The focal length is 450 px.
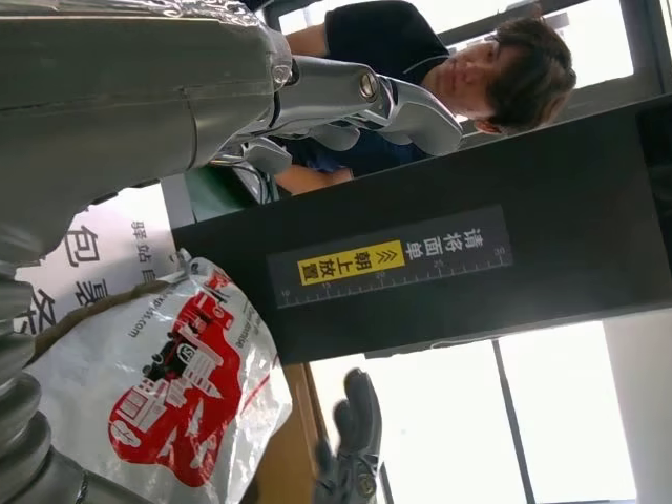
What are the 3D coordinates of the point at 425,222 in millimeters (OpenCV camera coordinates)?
(71, -24, 360)

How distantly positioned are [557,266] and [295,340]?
0.725 ft

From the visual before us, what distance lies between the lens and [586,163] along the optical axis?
1.067ft

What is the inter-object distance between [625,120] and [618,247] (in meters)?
0.091

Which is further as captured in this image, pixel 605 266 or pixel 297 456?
pixel 297 456

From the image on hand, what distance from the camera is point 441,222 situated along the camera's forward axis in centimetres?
35.7

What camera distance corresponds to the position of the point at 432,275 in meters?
0.362

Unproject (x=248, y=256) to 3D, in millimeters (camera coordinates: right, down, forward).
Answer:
(-78, 4, 403)

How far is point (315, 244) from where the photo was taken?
0.385 m

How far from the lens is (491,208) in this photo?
0.346m

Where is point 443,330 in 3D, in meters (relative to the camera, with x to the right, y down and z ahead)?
(0.087, 0.063, 0.364)

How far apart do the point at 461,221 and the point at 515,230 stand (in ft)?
0.133

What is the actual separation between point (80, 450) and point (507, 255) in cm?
29.8

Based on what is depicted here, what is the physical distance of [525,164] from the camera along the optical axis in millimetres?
337

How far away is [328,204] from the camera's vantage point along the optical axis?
380 millimetres

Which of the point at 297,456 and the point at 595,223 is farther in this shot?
the point at 297,456

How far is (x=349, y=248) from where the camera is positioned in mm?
378

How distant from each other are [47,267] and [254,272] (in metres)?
0.159

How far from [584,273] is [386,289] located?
0.149m

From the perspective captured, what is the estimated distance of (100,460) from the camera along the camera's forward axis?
0.699ft
